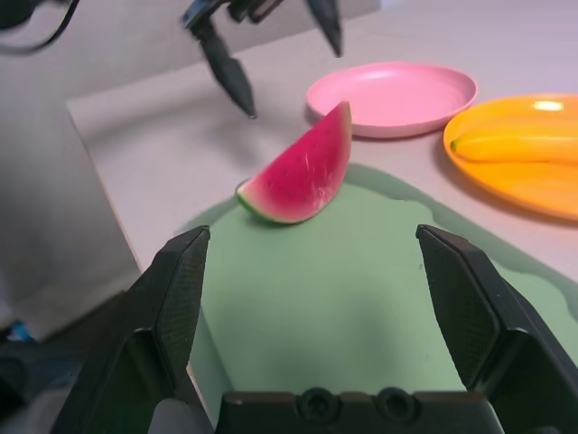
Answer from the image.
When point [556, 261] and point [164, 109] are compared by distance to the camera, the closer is point [556, 261].
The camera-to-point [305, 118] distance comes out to 47.1 cm.
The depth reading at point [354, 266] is 25.9 cm.
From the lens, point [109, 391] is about 6.7 cm away.
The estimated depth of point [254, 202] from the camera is 27.9 cm.
